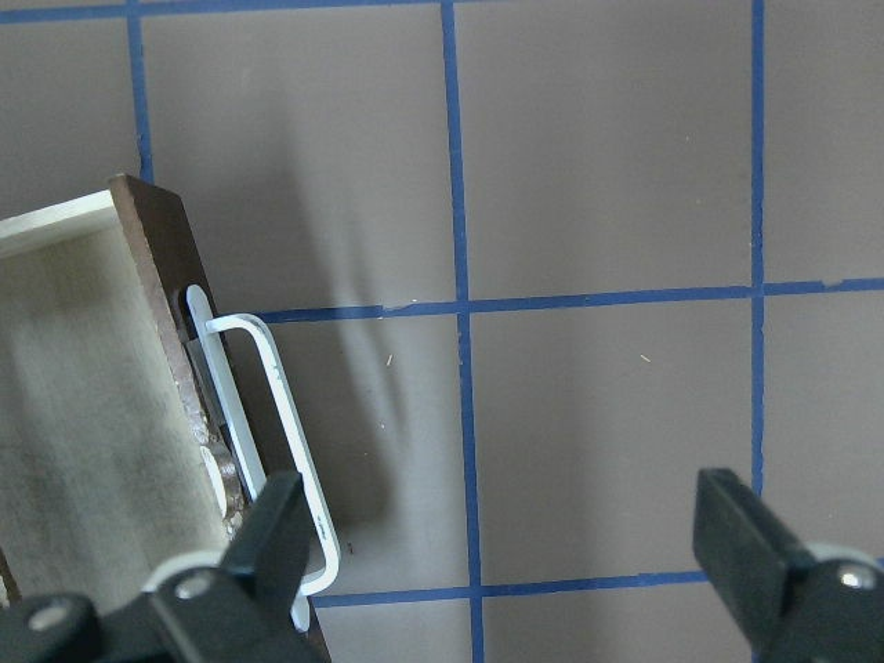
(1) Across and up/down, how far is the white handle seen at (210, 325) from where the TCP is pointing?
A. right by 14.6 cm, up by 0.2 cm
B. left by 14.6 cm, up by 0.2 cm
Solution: B
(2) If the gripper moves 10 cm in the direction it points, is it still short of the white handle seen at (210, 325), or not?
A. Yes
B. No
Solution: A
